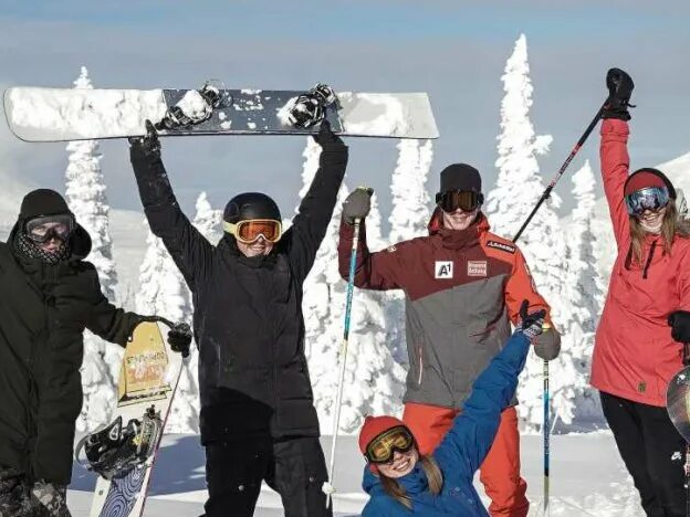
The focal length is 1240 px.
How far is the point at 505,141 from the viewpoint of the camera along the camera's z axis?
4017 cm

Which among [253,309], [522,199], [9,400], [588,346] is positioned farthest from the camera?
[588,346]

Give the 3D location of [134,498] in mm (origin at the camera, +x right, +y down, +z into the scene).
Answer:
(-1115, 1277, 6637)

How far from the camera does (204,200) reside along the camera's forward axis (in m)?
52.5

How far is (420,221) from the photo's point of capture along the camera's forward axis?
4276 cm

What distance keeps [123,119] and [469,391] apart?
2931 mm

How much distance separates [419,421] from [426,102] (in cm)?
267

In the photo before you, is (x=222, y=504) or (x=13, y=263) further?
(x=222, y=504)

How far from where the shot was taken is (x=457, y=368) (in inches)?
302

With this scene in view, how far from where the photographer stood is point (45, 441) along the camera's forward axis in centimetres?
649

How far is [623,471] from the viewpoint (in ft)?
70.9

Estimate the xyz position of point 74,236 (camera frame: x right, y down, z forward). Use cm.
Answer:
(-148, -12, 688)

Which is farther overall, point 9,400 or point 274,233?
point 274,233

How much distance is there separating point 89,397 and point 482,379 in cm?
3320

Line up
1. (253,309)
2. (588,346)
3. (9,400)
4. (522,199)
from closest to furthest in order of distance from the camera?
(9,400) < (253,309) < (522,199) < (588,346)

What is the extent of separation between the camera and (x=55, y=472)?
21.5 ft

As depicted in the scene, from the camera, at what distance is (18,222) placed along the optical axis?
6.64 meters

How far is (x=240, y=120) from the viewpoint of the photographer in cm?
883

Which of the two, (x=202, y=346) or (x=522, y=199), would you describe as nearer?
(x=202, y=346)

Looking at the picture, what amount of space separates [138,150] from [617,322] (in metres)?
3.14

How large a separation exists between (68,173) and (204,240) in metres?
31.9

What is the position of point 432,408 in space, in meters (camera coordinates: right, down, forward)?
(0.55, 0.94, 7.71)

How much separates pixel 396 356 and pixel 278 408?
133 feet
